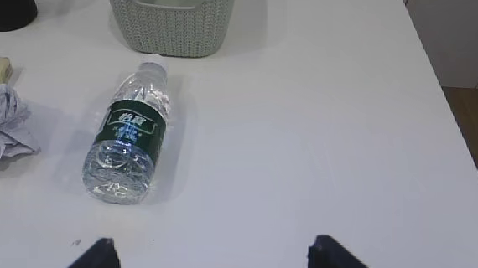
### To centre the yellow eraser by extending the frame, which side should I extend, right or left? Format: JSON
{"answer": "left"}

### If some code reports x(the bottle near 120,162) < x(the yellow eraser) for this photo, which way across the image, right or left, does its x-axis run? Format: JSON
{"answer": "left"}

